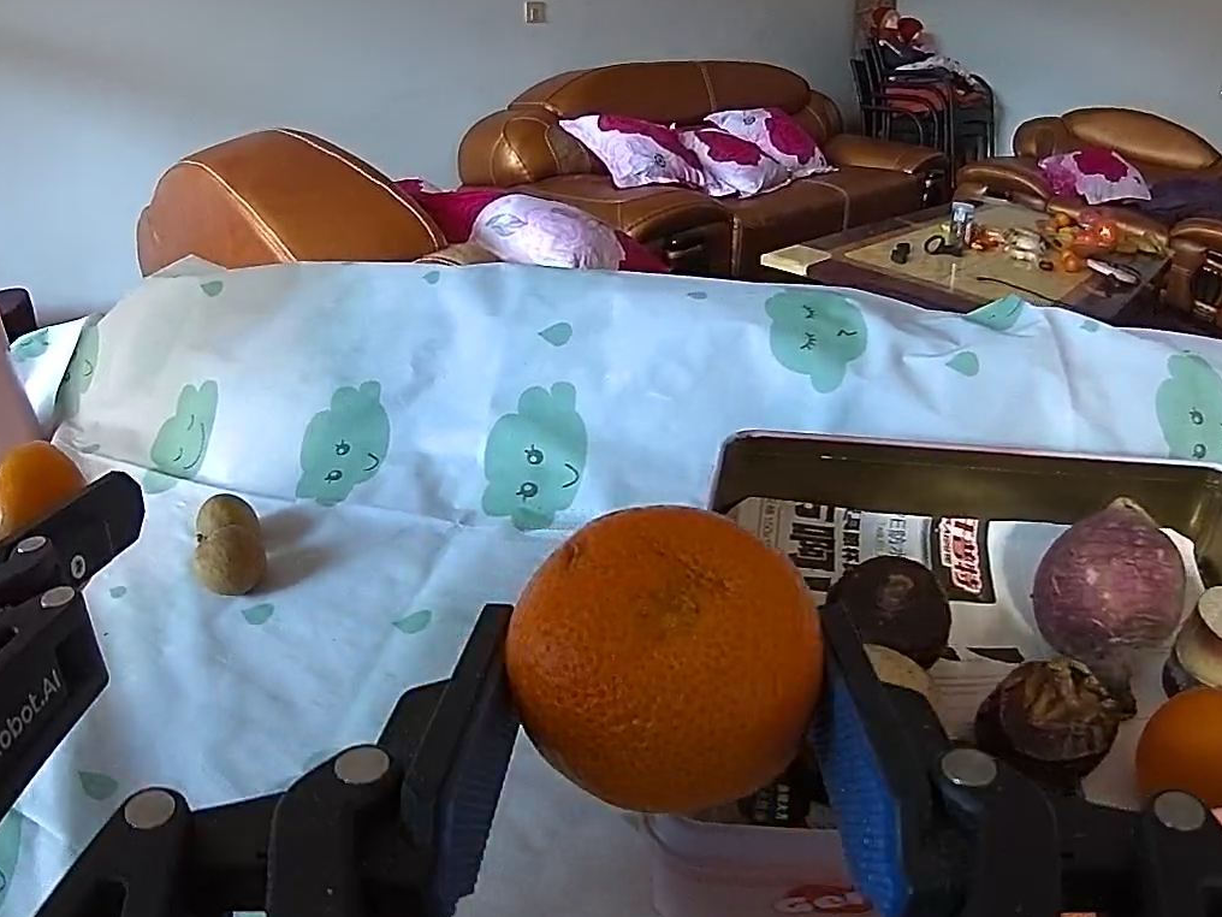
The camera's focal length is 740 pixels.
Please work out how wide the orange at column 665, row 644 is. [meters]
I'd say 0.04 m.
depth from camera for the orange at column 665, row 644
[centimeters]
I'd say 9 cm.
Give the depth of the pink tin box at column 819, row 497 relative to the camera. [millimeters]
The depth is 258 mm.
